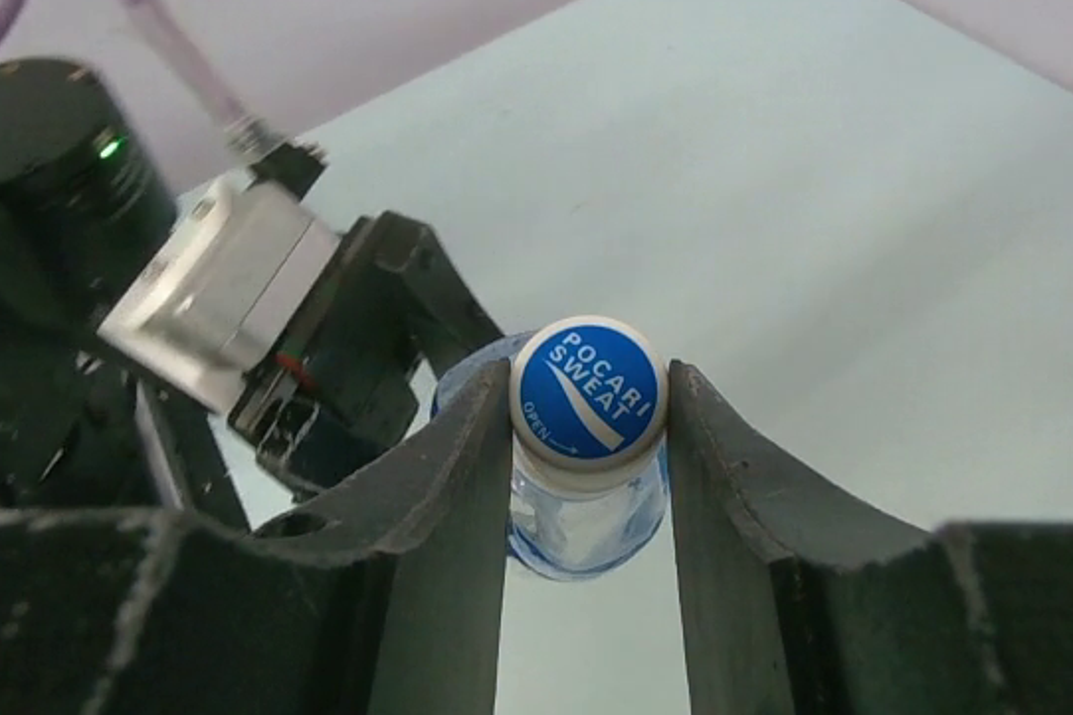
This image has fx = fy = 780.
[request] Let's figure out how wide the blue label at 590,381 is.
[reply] 2.3 centimetres
